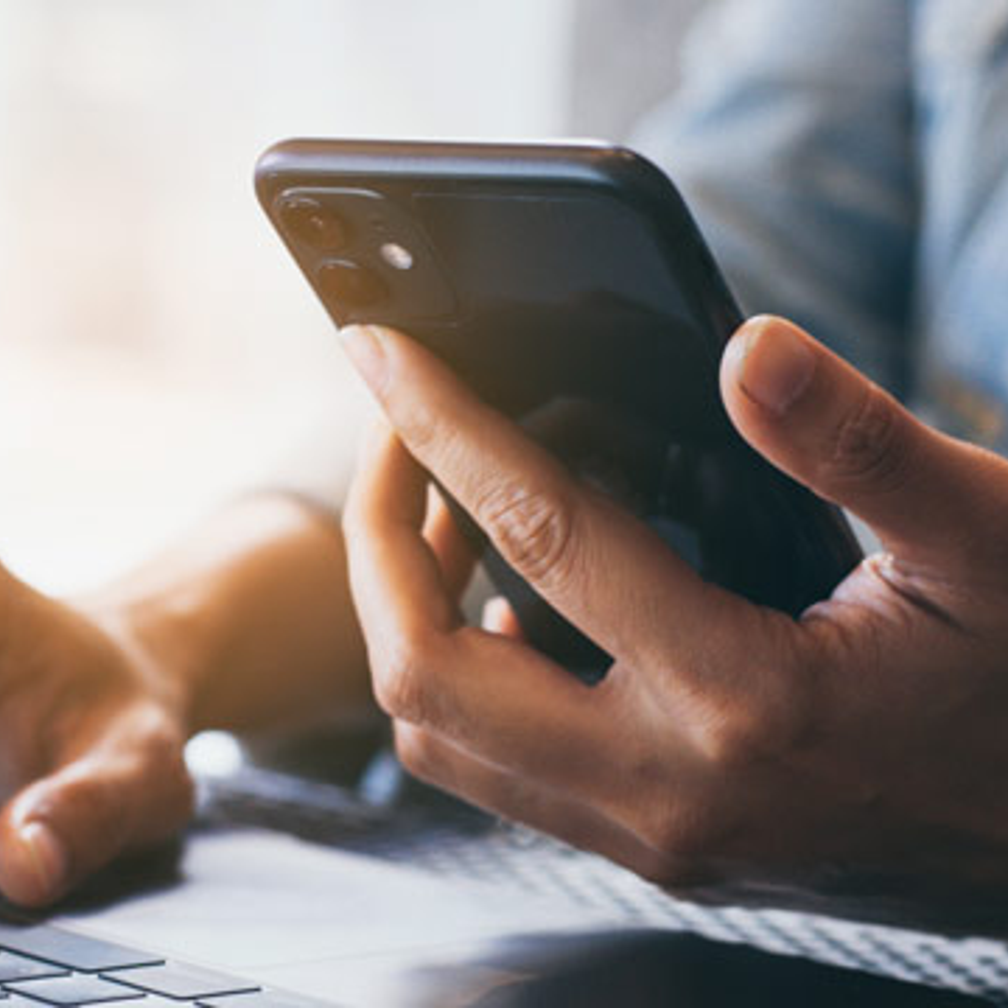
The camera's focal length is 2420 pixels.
What's the span of the black smartphone located at [564, 337] along its longest direction (centimeters)? -> Around 13.5 cm.
I'm curious how wide the black smartphone located at [564, 337] is. (in centimeters) -> Around 7.5 cm.
